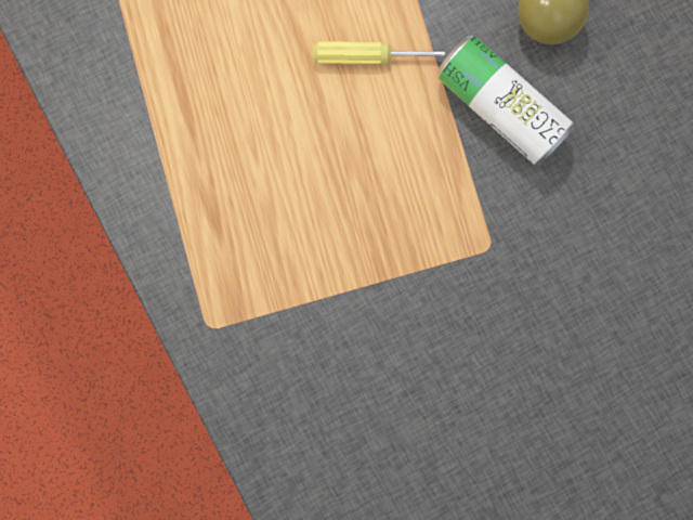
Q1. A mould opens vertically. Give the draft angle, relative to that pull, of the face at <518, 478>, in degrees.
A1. 90°.

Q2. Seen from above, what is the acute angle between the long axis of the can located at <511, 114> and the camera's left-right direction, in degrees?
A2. 43°.

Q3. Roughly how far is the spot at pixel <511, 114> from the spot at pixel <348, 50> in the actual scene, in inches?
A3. 6.8 in.

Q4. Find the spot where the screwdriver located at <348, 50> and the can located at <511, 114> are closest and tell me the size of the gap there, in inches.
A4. 0.3 in.

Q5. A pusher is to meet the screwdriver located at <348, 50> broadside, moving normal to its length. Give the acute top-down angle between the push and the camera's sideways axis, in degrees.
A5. 89°.

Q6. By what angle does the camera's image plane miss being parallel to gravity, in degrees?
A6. 83°.

